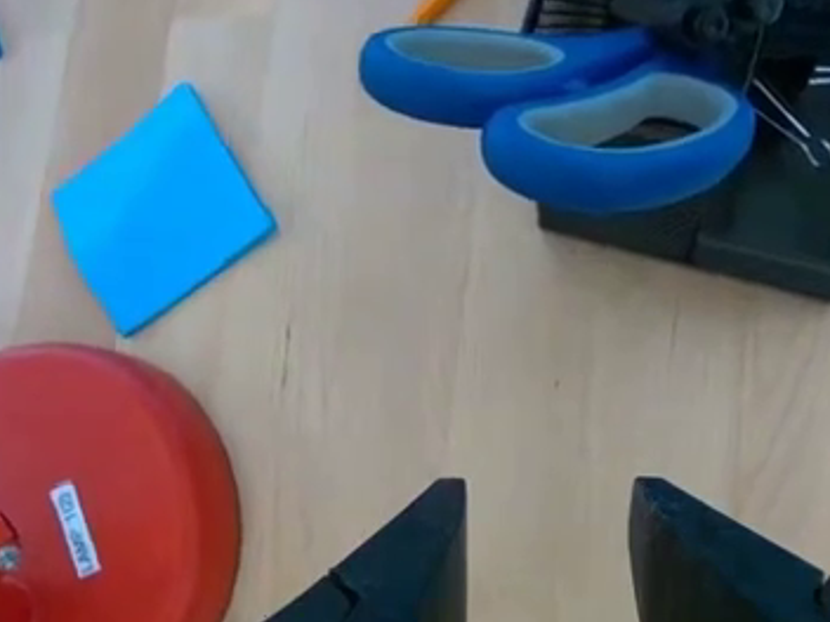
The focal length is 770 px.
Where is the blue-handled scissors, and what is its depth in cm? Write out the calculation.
Location: (630, 88)
Edge pixels: (416, 120), (753, 120)
Apparent size = 753 - 416 = 337 px
Physical size ≈ 6.7 cm
Distance from the camera = focal length × physical size / apparent size = 770 × 6.7 / 337 = 15.3 cm
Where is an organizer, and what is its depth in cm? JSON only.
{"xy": [788, 229], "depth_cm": 25.8}
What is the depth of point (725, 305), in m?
0.262
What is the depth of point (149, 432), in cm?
27.3
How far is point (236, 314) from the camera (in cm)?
29.9
